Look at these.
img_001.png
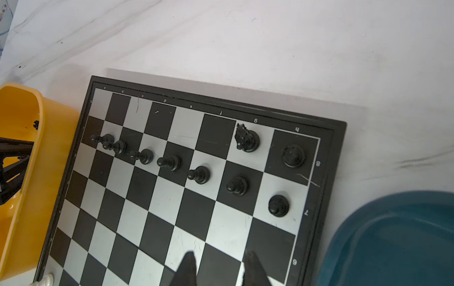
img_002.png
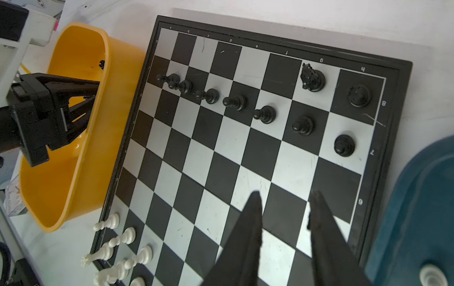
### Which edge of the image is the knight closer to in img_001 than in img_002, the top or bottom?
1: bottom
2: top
1

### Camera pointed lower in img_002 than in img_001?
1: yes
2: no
1

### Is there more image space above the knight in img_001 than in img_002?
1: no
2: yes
2

